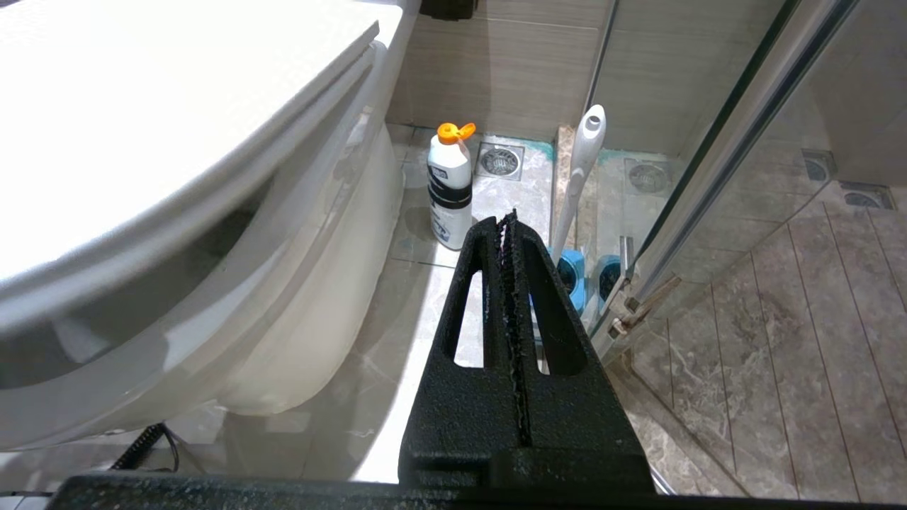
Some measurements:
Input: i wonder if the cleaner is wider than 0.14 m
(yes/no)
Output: no
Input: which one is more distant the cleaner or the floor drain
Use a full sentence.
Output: Comparing the floor drain and the cleaner, the more distant object is the floor drain.
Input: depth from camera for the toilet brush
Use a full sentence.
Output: The range from the camera to the toilet brush is 0.447 m.
